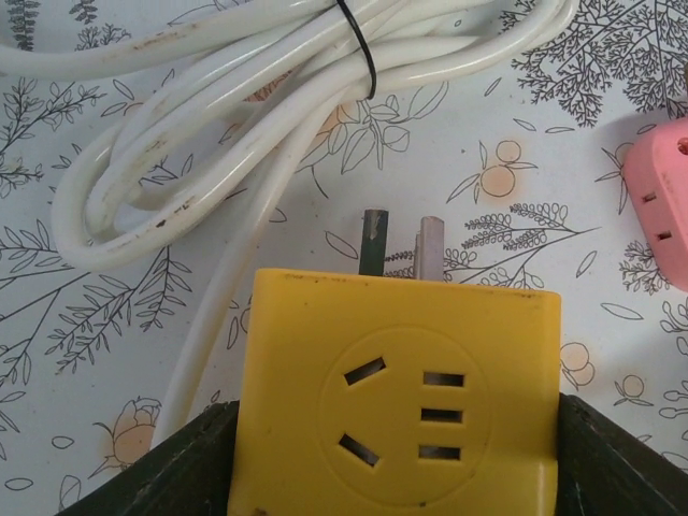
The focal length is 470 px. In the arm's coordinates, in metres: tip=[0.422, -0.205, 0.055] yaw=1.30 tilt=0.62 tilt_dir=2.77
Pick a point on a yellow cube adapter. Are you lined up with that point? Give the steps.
Yellow cube adapter: pixel (400, 397)
Going straight down, the gripper lands at: (393, 424)
Offset right in the image ~ 0.000 m
Offset up in the image ~ 0.006 m
Image right, in the arm's axes = (cos(yaw), sin(yaw)) = (cos(1.30), sin(1.30)) = (0.267, 0.964)
Image up, in the arm's axes = (-sin(yaw), cos(yaw)) = (-0.964, 0.267)
Move = offset right * image right + offset up * image up = 0.000 * (0.267, 0.964) + 0.006 * (-0.964, 0.267) = (-0.006, 0.002) m
Target = tip + move = (0.422, -0.205) + (-0.006, 0.002) = (0.416, -0.203) m
Distance to move = sqrt((-0.006)**2 + 0.002**2) = 0.006 m
Lined up (within 0.02 m)? 0.006 < 0.02, so yes
